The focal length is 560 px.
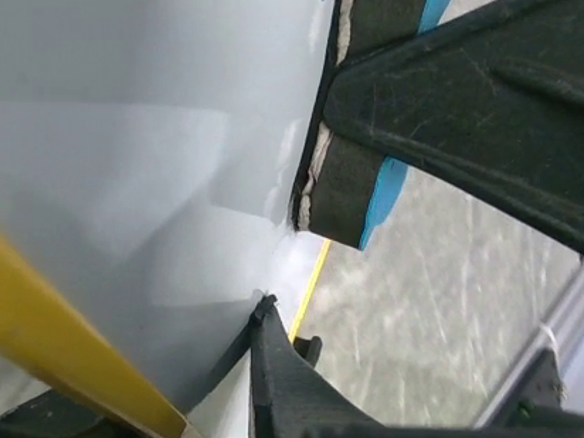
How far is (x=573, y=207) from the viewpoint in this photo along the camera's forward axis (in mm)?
109

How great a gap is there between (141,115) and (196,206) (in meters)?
0.024

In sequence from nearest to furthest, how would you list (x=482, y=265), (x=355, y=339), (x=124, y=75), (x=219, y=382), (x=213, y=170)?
(x=124, y=75) → (x=213, y=170) → (x=219, y=382) → (x=355, y=339) → (x=482, y=265)

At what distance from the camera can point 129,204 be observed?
78mm

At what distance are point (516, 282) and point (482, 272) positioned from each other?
0.071m

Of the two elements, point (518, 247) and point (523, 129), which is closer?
point (523, 129)

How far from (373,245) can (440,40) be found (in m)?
0.247

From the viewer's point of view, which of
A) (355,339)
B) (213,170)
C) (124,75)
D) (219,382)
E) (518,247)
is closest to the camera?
(124,75)

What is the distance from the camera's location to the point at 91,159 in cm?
6.8

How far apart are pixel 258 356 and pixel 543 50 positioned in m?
0.075

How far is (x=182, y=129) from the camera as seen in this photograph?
0.084 m

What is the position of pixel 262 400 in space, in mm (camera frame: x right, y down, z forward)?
(-4, 28, 83)

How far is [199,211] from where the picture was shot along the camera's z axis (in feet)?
0.317

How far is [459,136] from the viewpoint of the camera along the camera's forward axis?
0.114 meters

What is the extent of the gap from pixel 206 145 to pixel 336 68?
0.139ft

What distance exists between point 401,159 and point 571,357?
601 millimetres

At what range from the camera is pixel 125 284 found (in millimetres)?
81

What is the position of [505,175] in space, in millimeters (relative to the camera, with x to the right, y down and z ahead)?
(41, -8, 112)

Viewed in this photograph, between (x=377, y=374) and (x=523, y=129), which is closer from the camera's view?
(x=523, y=129)

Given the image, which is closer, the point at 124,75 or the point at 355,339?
the point at 124,75

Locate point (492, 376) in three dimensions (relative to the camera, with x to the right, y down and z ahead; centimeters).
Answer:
(16.8, 13.3, 47.7)

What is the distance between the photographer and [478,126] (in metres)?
0.112

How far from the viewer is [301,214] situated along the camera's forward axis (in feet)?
0.444
